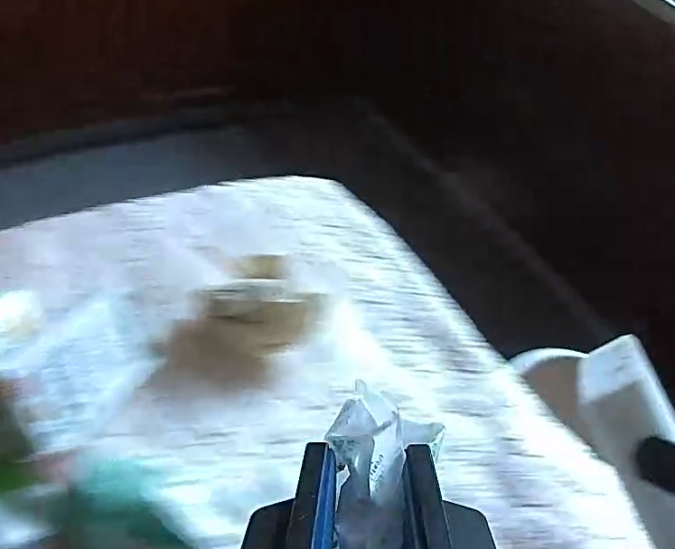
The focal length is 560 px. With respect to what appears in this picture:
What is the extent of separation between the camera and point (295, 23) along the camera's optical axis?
1436mm

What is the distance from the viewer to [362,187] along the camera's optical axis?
4.898 feet

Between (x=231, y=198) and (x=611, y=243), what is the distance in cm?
106.3

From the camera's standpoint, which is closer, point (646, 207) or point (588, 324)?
point (646, 207)

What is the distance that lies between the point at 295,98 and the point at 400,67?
0.328 m

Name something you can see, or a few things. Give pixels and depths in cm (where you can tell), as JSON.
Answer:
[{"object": "crumpled clear plastic wrapper", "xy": [370, 499]}, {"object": "table", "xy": [445, 318], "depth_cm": 39.9}]

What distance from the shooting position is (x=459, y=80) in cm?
143.8

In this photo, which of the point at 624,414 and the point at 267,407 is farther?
the point at 267,407

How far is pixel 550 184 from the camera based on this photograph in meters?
1.310

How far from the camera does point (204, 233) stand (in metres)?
0.405

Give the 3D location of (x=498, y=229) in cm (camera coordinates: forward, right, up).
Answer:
(146.6, 43.2, 12.7)

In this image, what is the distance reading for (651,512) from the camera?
0.581 feet

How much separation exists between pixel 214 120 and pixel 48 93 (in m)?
0.496

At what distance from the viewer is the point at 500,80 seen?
133.8cm

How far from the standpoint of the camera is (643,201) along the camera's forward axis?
1121 mm

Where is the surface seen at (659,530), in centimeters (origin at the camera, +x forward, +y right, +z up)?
(17.8, 12.8, -9.9)

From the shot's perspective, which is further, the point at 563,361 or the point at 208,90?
the point at 208,90

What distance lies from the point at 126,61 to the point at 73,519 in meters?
1.246
